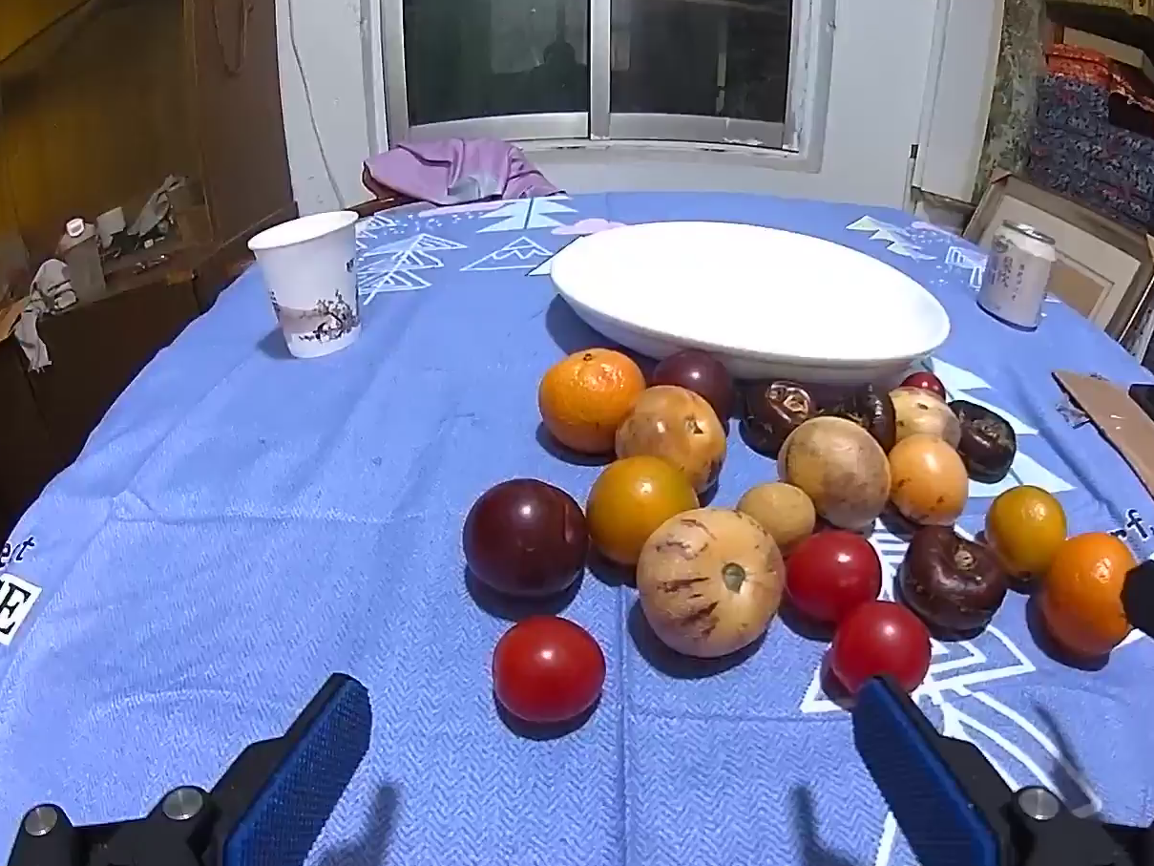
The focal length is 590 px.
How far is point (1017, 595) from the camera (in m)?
0.192
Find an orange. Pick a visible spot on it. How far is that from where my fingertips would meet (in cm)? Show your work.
Where the fingertips would meet: at (608, 670), depth ~ 13.1 cm
Orange: at (590, 389), depth ~ 23.6 cm
Forward = object depth - fingertip depth = 23.6 - 13.1 = 10.5 cm
Right of the fingertips ~ -0.8 cm
Down from the fingertips ~ -8.7 cm
Distance = sqrt(forward**2 + right**2 + down**2) = sqrt(10.5**2 + (-0.8)**2 + (-8.7)**2) = 13.7 cm
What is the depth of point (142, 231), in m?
1.006
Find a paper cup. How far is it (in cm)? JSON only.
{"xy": [304, 255], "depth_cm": 28.8}
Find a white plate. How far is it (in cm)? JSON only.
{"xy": [781, 303], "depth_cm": 38.3}
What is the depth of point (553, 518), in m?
0.178
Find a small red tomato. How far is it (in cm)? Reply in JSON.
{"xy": [882, 639], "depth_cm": 15.3}
